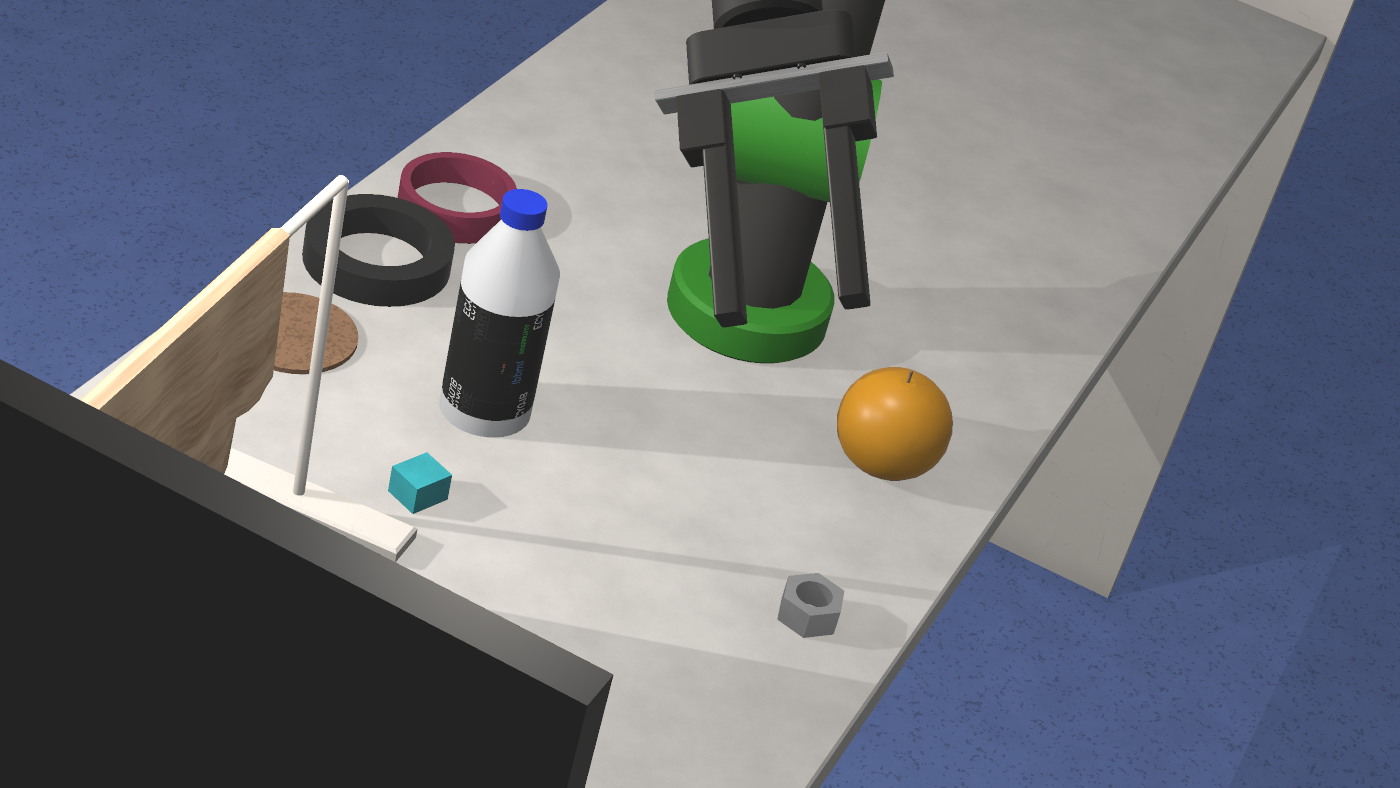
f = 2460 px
Estimate depth: the nut near 807,614.
a) 2.85 m
b) 5.06 m
c) 1.61 m
d) 8.98 m

c

Estimate depth: the block near 419,483.
a) 1.63 m
b) 4.14 m
c) 6.60 m
d) 2.59 m

a

Estimate depth: the bottle near 501,322.
a) 1.65 m
b) 0.84 m

a

Estimate depth: the surface at 620,174.
a) 4.36 m
b) 2.02 m
c) 9.41 m

b

